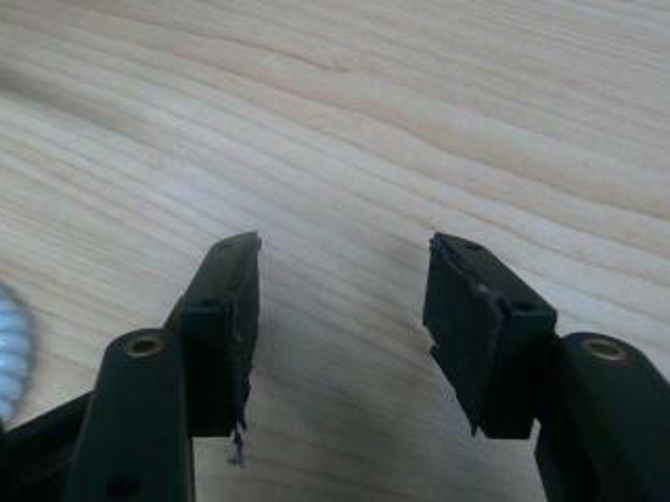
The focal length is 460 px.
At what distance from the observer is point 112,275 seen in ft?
0.37

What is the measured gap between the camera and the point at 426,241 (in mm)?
128

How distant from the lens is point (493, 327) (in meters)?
0.07

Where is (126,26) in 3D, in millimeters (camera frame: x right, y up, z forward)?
(-73, 79, 153)

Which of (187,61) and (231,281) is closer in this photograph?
(231,281)

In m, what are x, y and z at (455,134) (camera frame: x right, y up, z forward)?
(0.037, 0.036, 0.146)

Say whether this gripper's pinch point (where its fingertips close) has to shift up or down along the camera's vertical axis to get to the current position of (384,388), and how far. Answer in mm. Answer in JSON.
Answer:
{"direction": "down", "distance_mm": 26}

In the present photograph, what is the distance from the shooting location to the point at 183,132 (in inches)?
5.33

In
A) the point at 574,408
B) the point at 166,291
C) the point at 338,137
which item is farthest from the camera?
the point at 338,137

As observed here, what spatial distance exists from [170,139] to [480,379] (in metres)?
0.11

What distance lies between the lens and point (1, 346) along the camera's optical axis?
0.313ft

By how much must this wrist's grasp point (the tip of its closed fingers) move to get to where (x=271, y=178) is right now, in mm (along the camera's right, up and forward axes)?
(-18, 27, 18)

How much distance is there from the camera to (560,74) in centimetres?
16.3

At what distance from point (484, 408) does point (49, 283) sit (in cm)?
10.4

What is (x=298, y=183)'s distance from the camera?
0.13 m

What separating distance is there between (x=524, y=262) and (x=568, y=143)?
48 millimetres

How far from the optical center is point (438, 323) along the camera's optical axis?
3.75 inches

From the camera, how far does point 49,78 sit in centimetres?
13.9

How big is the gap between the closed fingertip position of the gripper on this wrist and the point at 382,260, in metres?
0.02

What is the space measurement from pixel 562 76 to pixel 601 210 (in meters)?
0.05

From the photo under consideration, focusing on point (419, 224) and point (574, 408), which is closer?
point (574, 408)

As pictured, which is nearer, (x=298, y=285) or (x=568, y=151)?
(x=298, y=285)

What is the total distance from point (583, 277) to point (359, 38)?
0.11 meters

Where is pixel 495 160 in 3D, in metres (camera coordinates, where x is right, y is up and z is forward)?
(0.049, 0.028, 0.143)

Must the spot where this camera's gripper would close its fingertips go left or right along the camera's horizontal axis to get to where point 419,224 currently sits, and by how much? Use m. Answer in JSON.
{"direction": "right", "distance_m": 0.024}

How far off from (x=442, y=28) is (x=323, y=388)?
0.443 ft

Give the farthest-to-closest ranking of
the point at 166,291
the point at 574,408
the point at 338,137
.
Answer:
1. the point at 338,137
2. the point at 166,291
3. the point at 574,408
